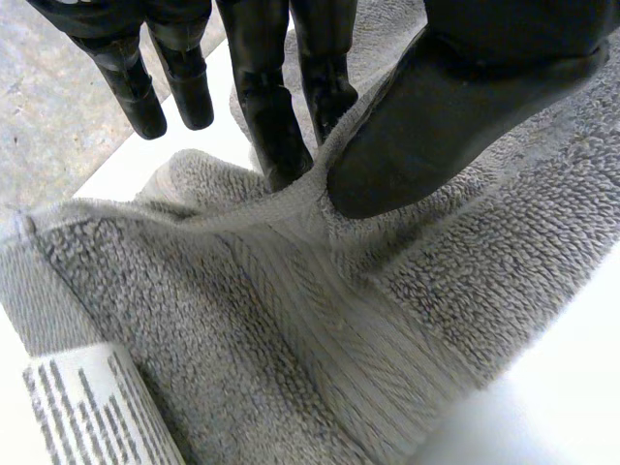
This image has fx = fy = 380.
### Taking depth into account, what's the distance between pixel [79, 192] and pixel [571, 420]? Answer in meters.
0.627 m

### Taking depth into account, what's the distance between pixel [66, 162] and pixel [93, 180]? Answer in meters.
0.047 m

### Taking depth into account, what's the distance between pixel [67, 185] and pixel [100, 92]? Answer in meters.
0.149 m

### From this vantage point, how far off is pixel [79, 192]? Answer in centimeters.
56.5 cm

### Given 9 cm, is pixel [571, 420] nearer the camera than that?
No

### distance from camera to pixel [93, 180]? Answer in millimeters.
565 mm

